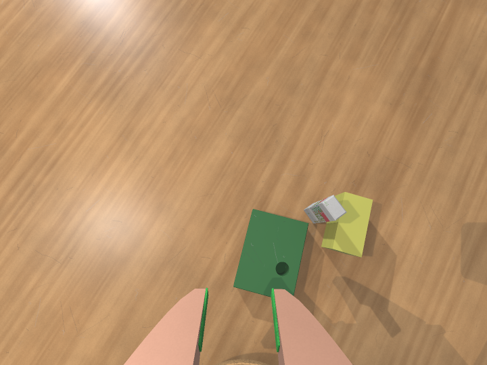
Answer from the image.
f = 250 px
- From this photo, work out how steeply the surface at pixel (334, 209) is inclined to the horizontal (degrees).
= 1
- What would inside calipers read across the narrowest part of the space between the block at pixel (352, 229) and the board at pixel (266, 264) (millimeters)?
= 18
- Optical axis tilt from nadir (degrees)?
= 11
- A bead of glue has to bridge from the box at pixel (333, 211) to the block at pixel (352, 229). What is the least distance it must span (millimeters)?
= 5
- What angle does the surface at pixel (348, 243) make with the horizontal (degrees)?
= 0
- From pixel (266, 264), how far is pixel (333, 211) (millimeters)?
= 68
